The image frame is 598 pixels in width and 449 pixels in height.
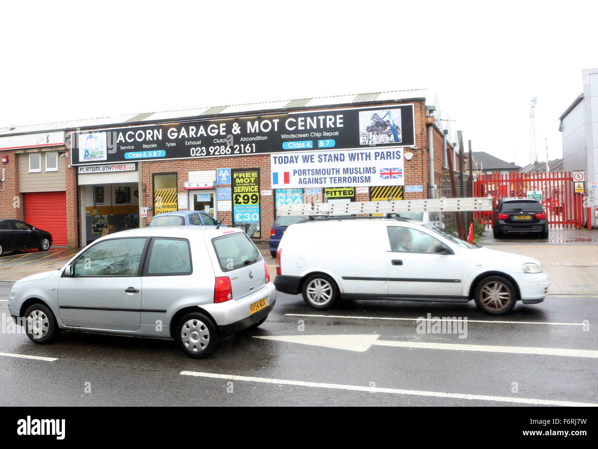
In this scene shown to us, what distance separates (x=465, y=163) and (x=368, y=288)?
40869mm

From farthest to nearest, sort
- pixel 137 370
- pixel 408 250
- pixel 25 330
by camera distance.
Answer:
pixel 408 250 → pixel 25 330 → pixel 137 370

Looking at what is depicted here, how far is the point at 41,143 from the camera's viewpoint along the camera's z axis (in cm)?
2319

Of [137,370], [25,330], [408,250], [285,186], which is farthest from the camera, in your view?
[285,186]

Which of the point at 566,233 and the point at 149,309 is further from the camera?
the point at 566,233

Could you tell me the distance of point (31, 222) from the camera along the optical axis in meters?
24.4

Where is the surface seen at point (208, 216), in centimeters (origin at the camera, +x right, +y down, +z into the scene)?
(-329, -29, 1863)

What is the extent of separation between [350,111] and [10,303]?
46.8 ft

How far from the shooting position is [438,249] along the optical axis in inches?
312

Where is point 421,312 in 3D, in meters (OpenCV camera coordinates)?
(1.98, 1.42, 8.31)

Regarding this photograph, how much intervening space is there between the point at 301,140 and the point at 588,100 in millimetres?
12412

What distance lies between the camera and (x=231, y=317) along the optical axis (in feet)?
19.6

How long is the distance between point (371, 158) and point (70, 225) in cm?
1359

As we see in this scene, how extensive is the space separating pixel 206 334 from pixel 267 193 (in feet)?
47.2

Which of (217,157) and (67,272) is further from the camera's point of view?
(217,157)

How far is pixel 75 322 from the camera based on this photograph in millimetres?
6567

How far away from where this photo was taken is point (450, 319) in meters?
7.71

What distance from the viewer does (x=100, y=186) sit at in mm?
23707

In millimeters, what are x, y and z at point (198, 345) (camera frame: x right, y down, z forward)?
(-1172, 1413, 6014)

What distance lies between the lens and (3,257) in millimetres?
19453

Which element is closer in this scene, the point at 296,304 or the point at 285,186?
the point at 296,304

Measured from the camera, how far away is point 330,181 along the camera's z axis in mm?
19291
